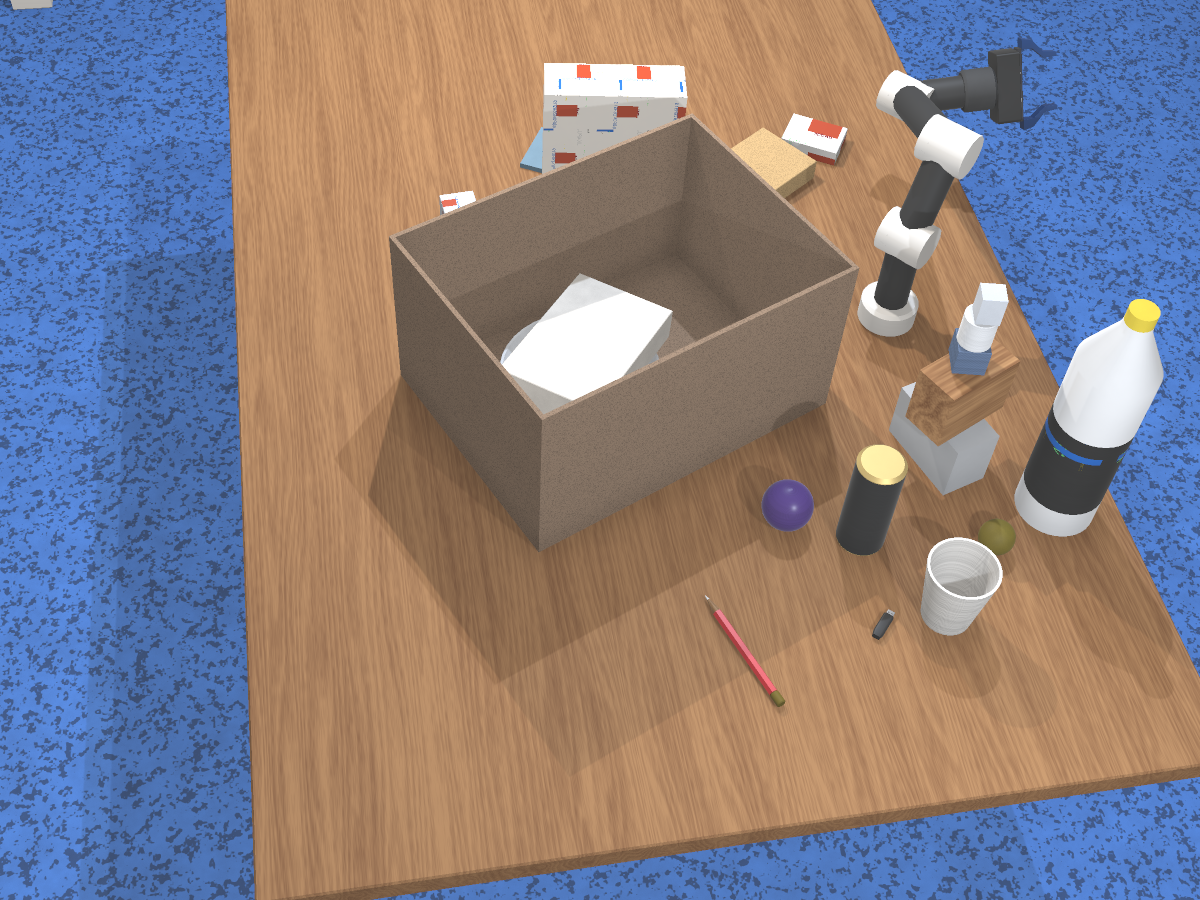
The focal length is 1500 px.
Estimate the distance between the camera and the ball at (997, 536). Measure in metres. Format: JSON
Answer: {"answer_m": 1.6}
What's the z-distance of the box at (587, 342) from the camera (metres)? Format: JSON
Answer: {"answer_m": 1.7}
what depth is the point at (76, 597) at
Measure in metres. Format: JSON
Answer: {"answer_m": 2.4}
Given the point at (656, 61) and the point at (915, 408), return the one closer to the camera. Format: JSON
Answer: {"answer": "point at (915, 408)"}
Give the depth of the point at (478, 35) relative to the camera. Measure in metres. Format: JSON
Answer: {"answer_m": 2.2}
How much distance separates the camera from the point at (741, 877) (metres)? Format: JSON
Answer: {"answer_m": 2.2}
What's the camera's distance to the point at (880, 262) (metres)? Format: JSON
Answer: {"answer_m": 1.9}
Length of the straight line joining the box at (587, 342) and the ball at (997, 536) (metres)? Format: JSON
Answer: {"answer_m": 0.5}
